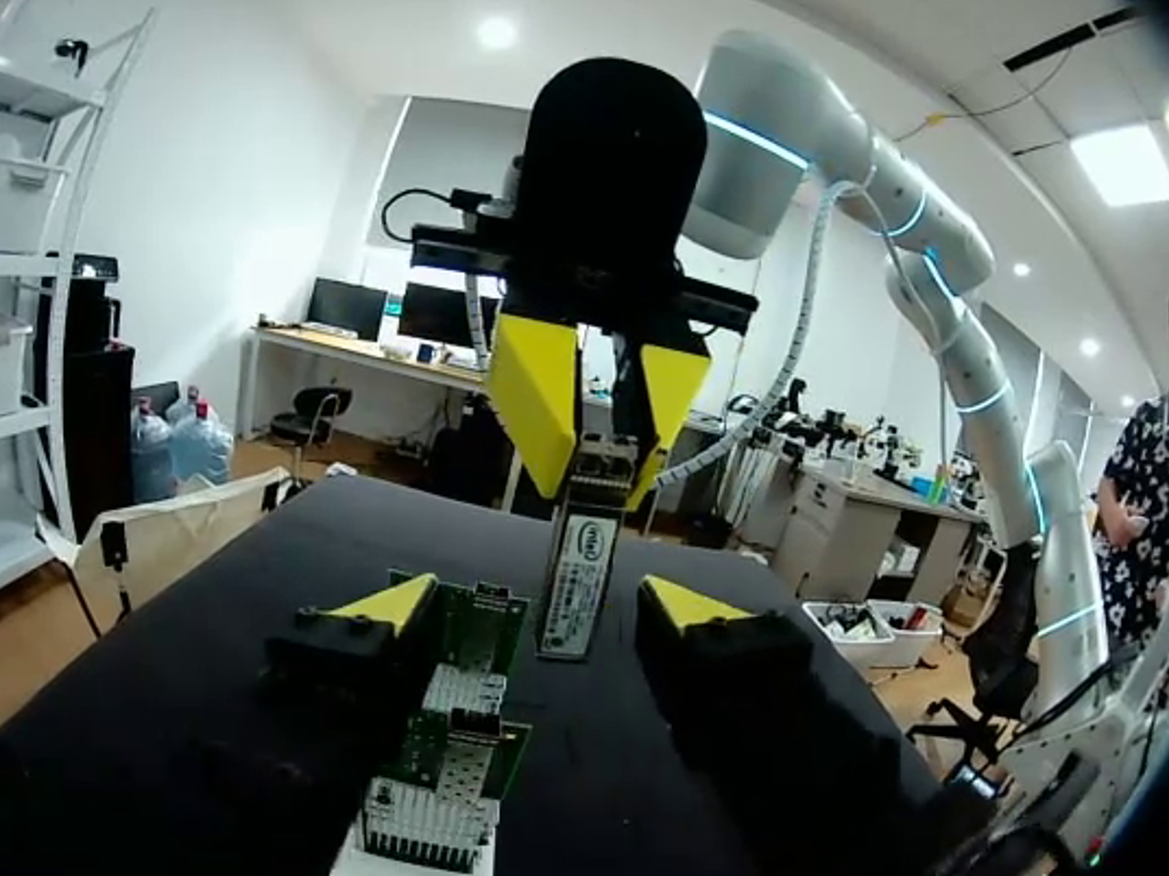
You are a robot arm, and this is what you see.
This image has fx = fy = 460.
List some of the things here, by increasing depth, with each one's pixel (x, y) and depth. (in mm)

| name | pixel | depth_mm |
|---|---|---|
| green circuit board | [424, 752] | 119 |
| green circuit board | [480, 624] | 187 |
| white plastic bin | [862, 654] | 1321 |
| white desk | [838, 532] | 1564 |
| black office chair | [312, 415] | 1888 |
| white desk | [308, 341] | 2369 |
| black computer monitor | [428, 312] | 2730 |
| black computer monitor | [356, 308] | 2947 |

